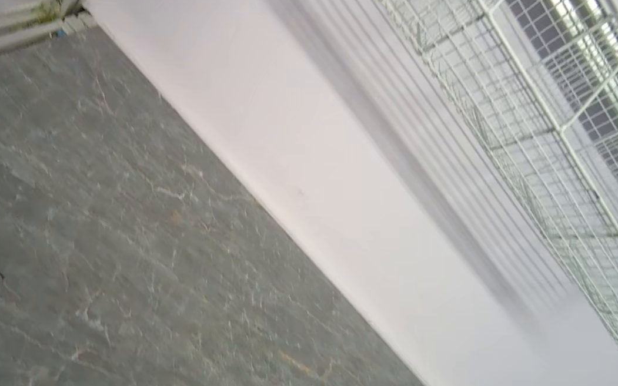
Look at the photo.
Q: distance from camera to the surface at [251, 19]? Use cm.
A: 51.6 centimeters
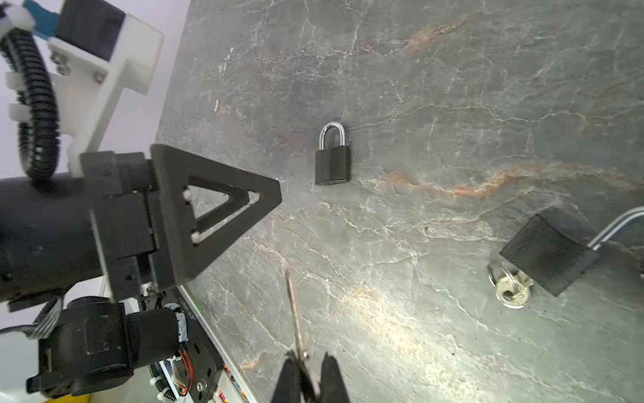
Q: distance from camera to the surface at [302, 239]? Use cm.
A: 27.5 centimeters
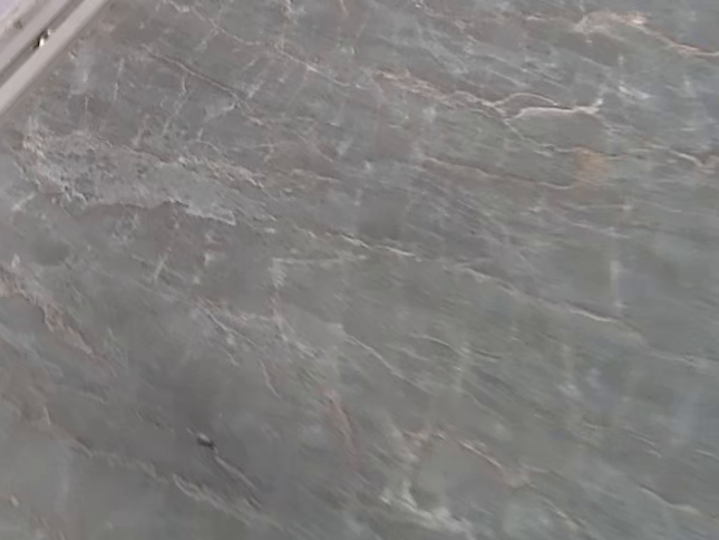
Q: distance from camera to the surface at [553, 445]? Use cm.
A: 28.2 centimeters
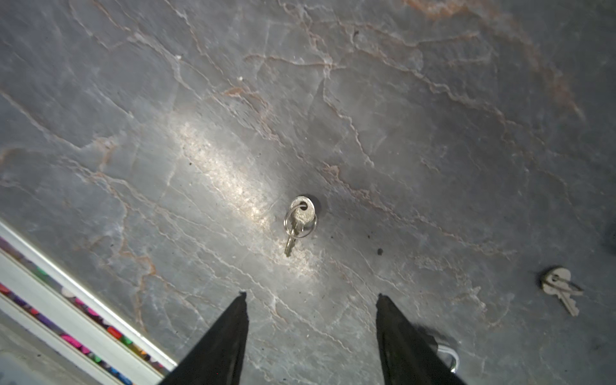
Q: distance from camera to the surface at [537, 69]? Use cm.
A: 11.7 centimeters
